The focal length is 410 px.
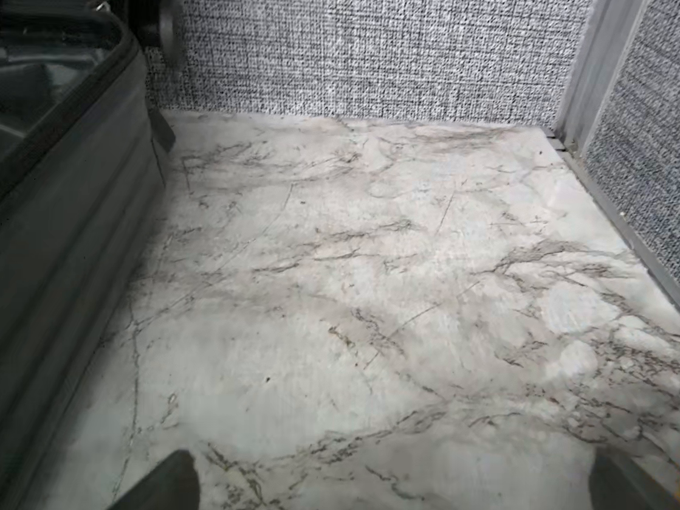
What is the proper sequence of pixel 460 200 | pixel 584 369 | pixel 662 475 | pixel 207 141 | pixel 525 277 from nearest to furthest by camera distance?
pixel 662 475
pixel 584 369
pixel 525 277
pixel 460 200
pixel 207 141

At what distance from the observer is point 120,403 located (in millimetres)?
219

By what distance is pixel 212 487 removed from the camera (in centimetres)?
19.0

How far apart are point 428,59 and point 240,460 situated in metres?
0.403

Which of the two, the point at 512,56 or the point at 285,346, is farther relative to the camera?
the point at 512,56

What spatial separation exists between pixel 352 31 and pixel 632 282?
34.7cm

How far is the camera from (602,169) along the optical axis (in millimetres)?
418

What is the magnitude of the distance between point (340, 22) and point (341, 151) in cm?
13.5

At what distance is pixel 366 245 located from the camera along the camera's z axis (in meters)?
0.298

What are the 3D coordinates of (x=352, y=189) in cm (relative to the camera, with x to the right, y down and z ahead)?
(1.3, -5.3, 35.0)

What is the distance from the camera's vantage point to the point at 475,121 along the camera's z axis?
455 mm

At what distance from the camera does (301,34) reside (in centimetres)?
43.1

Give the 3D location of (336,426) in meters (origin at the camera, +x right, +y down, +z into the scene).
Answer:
(0.000, 0.079, 0.206)

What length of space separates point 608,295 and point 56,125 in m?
0.318

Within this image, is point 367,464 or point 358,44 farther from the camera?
point 358,44

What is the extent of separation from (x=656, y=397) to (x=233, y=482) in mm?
225

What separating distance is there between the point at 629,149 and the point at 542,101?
11.8 centimetres

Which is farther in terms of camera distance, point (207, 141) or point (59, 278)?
point (207, 141)

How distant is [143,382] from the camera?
0.747 feet

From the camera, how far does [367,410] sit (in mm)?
211

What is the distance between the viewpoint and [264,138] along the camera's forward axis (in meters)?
0.411

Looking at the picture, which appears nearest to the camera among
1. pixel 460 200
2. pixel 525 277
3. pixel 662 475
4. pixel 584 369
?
pixel 662 475

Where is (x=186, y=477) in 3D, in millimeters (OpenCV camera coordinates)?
(-32, 45, 96)
